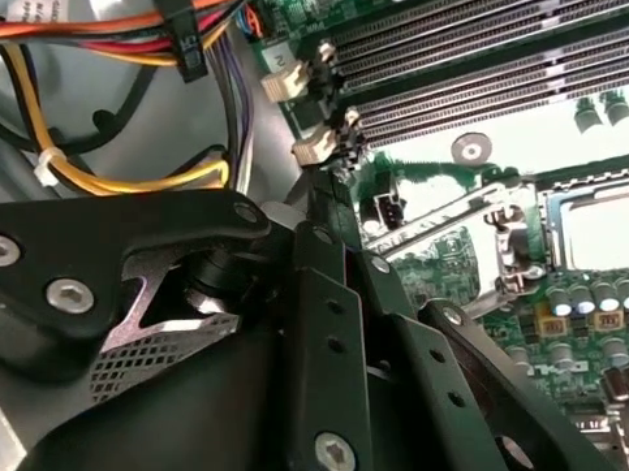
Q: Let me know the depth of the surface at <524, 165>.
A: 15.8 centimetres
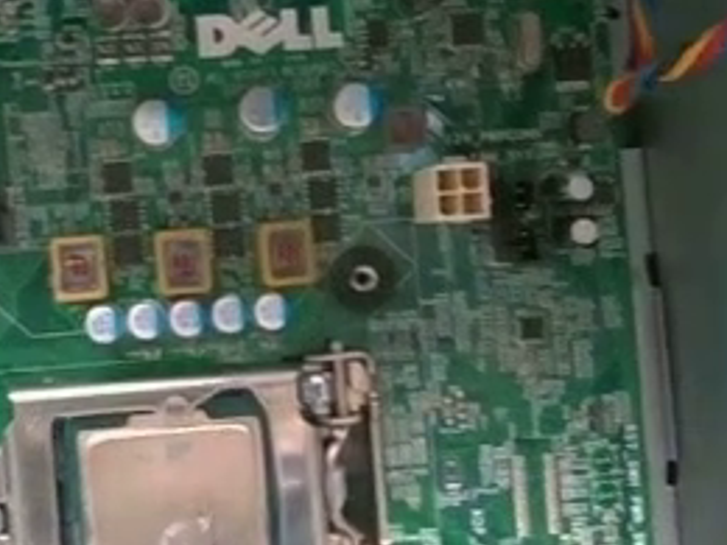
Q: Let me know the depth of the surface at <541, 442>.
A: 21.3 centimetres
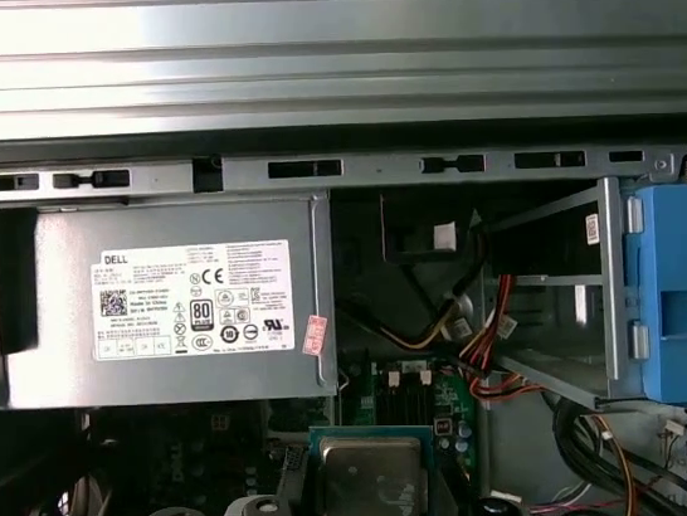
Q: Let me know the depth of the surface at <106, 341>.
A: 19.0 centimetres
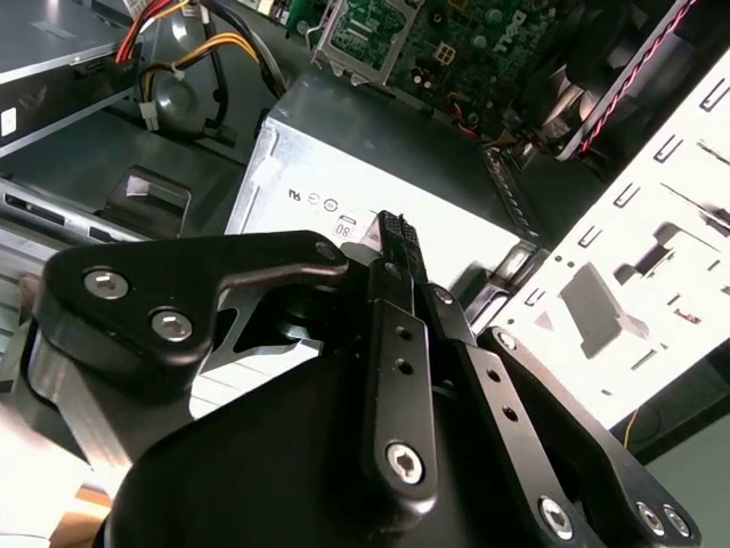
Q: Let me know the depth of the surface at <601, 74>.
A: 19.7 centimetres
